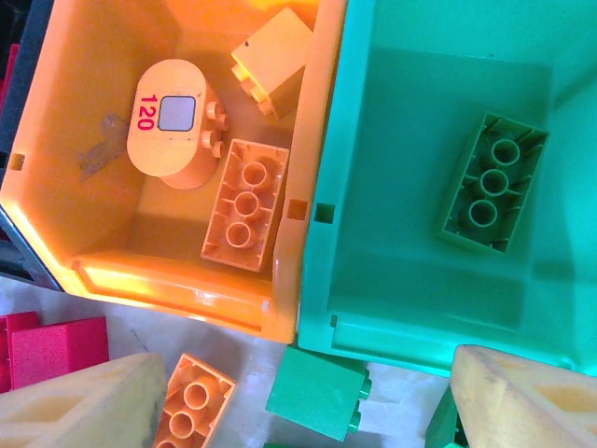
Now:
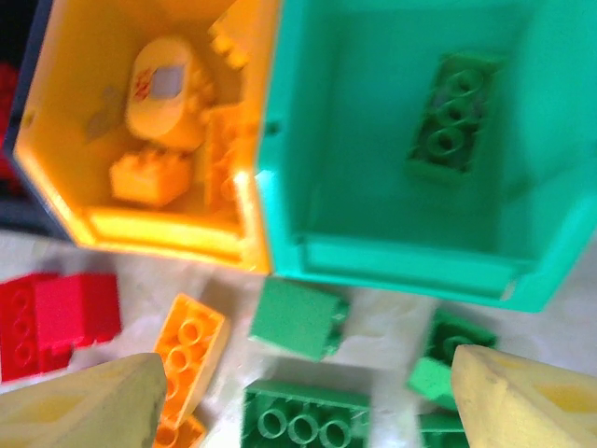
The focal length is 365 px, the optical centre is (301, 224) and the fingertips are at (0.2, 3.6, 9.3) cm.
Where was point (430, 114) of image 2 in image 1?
[468, 180]
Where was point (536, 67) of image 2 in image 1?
[586, 153]
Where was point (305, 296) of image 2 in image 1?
[328, 369]
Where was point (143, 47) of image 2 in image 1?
[148, 67]
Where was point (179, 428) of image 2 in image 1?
out of view
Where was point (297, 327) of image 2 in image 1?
[320, 402]
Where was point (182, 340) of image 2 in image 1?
[187, 403]
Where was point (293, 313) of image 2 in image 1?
[315, 387]
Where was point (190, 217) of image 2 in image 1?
[203, 279]
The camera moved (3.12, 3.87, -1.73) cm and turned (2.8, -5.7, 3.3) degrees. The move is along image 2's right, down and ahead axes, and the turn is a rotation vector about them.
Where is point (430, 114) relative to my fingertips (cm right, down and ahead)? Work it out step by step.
Match in image 1: (468, 180)
Lens distortion: small
Without the rotation = (468, 180) rotated by (-2.8, 5.7, -3.3) degrees = (511, 185)
Parallax in x = 511 - 430 = 81 px
Pixels from centre = 511 - 301 = 210 px
Depth = (focal length * move right - pixels from centre * move ahead) / parallax = (365 * 3.12 - 210 * (-1.73)) / 81 = (1138.8 - (-363.3)) / 81 = 1502.1 / 81 = 18.5 cm
Right of the camera = (x - centre x) * depth / focal length = (430 - 301) * 18.5 / 365 = 6.5 cm
Down from the camera = (y - centre y) * depth / focal length = (114 - 224) * 18.5 / 365 = -5.6 cm
From the fingertips = (right, down, depth) - fingertips = (6.5, -5.6, 18.5) - (0.2, 3.6, 9.3) = (6.3, -9.2, 9.2) cm
Between the fingers? no
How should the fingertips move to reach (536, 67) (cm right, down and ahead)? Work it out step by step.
Match in image 1: (586, 153)
Lens distortion: small
Without the rotation = (586, 153) rotated by (-2.8, 5.7, -3.3) degrees = (642, 147)
Parallax in x = 642 - 536 = 106 px
Pixels from centre = 642 - 301 = 341 px
Depth = (focal length * move right - pixels from centre * move ahead) / parallax = (365 * 3.12 - 341 * (-1.73)) / 106 = (1138.8 - (-589.93)) / 106 = 1728.73 / 106 = 16.3 cm
Right of the camera ~ 10.7 cm
Down from the camera ~ -7.1 cm
From the fingertips = (right, down, depth) - fingertips = (10.7, -7.1, 16.3) - (0.2, 3.6, 9.3) = (10.5, -10.7, 7.0) cm
Between the fingers? no
